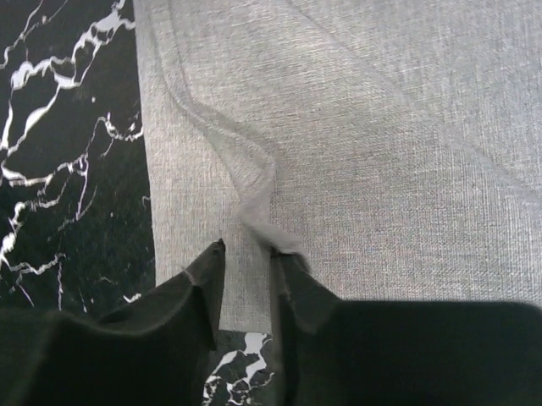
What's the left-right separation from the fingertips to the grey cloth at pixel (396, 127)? Right by 70mm.
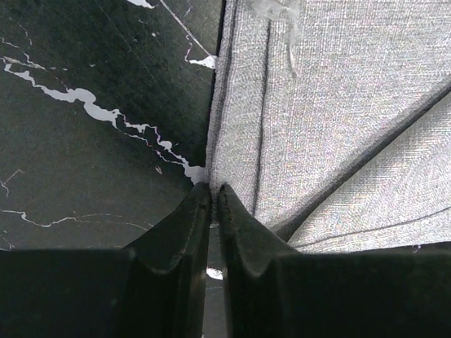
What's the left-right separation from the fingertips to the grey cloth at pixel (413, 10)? Right by 70mm.
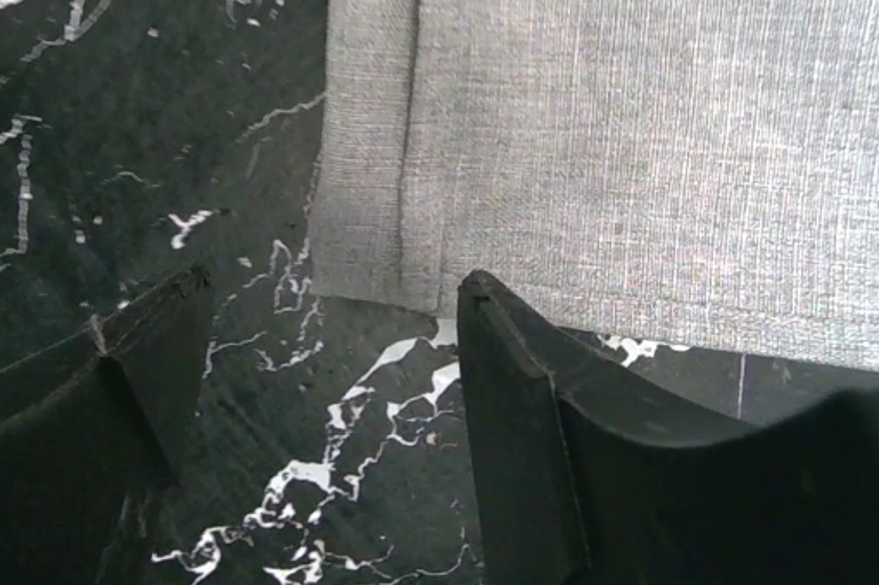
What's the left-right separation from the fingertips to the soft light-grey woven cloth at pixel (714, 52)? Right by 86mm.
